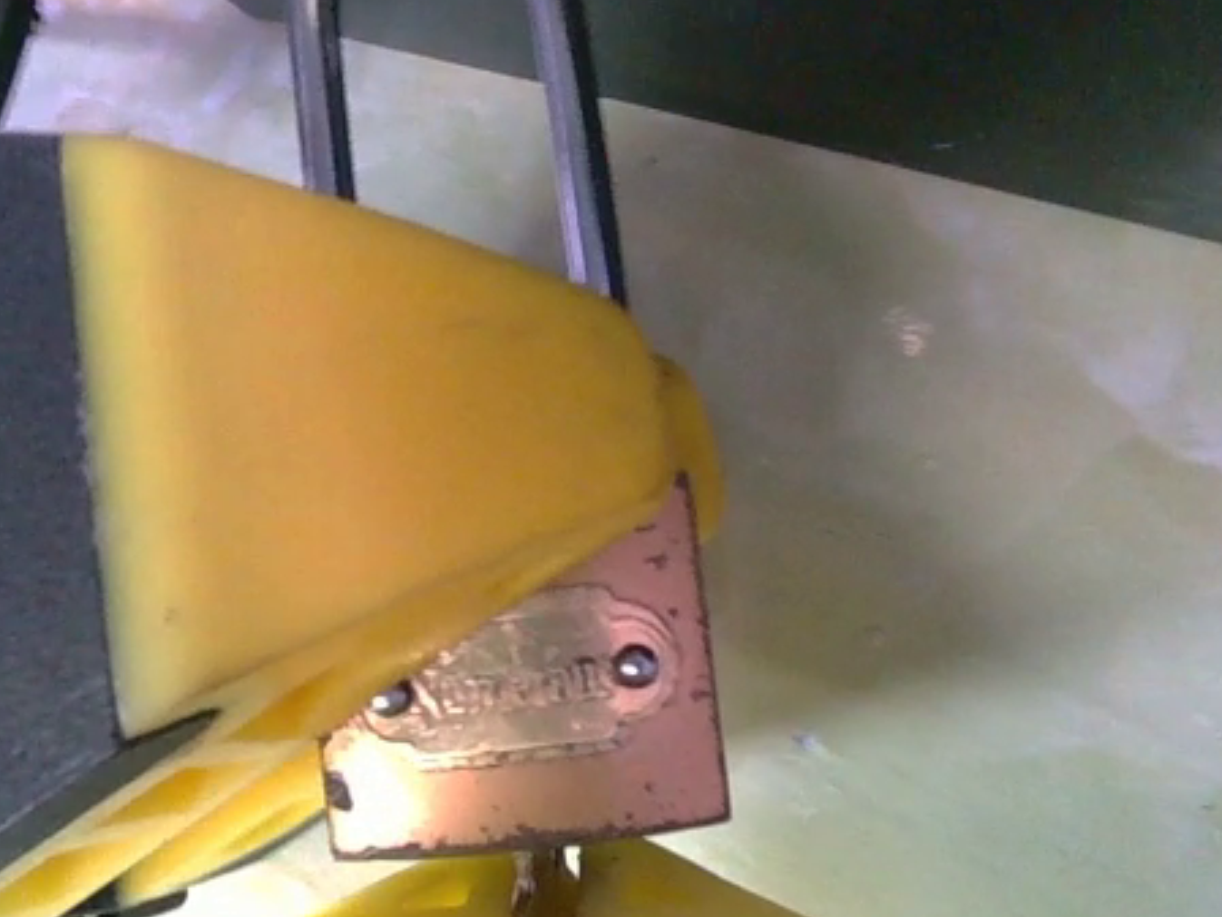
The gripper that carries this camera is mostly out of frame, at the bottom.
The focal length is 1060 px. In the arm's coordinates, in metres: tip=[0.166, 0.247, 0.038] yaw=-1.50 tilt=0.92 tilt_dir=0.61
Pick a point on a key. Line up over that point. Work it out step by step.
Key: at (542, 915)
Where the gripper would land: (550, 895)
Offset right in the picture ≈ 0.009 m
Offset up in the picture ≈ -0.001 m
Picture right, in the arm's axes = (cos(yaw), sin(yaw)) = (cos(-1.50), sin(-1.50)) = (0.071, -0.997)
Picture up, in the arm's axes = (-sin(yaw), cos(yaw)) = (0.997, 0.071)
Move = offset right · picture right + offset up · picture up = 0.009 · (0.071, -0.997) + (-0.001) · (0.997, 0.071) = (0.000, -0.009) m
New position = tip + move = (0.166, 0.247) + (0.000, -0.009) = (0.166, 0.238) m
Length of the move = √(0.000² + (-0.009)²) = 0.009 m
Lined up to begin with (within 0.02 m)? 0.009 < 0.02, so yes
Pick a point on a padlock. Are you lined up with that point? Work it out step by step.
Padlock: at (523, 711)
Where the gripper would land: (550, 895)
Offset right in the picture ≈ 0.016 m (measured in the arm's xy plane; from this camera angle, the point appears left of the landing spot)
Offset up in the picture ≈ 0.013 m
Picture right, in the arm's axes = (cos(yaw), sin(yaw)) = (cos(-1.50), sin(-1.50)) = (0.071, -0.997)
Picture up, in the arm's axes = (-sin(yaw), cos(yaw)) = (0.997, 0.071)
Move = offset right · picture right + offset up · picture up = 0.016 · (0.071, -0.997) + 0.013 · (0.997, 0.071) = (0.014, -0.015) m
New position = tip + move = (0.166, 0.247) + (0.014, -0.015) = (0.180, 0.232) m
Length of the move = √(0.014² + (-0.015)²) = 0.021 m
Lined up (within 0.02 m)? 0.021 ≥ 0.02, so no
